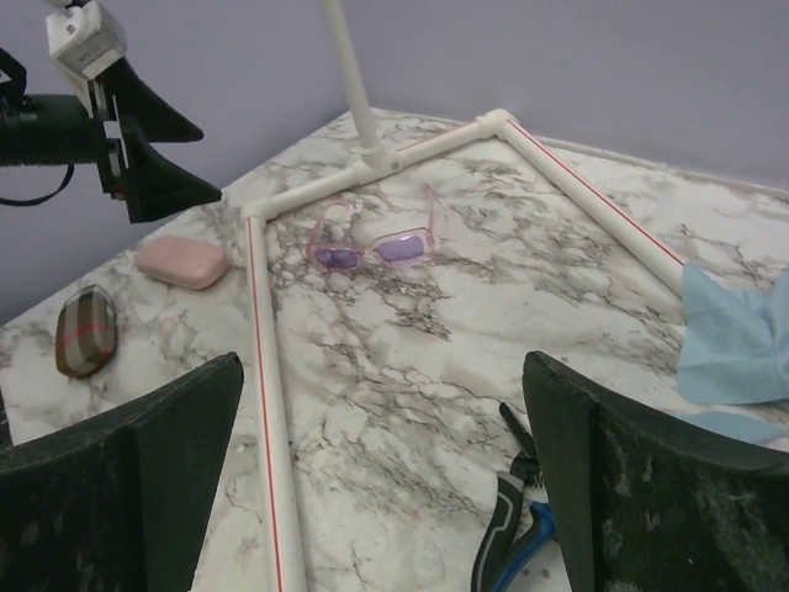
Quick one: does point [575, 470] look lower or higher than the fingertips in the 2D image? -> Point [575, 470] is lower in the 2D image.
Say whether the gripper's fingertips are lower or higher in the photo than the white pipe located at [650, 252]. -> In the photo, the gripper's fingertips appear lower than the white pipe located at [650, 252].
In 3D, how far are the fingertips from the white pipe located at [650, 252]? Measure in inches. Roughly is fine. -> Around 15in to the white pipe located at [650, 252].
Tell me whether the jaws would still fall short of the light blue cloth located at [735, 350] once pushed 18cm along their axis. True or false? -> false
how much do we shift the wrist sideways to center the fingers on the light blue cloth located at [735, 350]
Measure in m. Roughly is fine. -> Looks like 0.26m right.
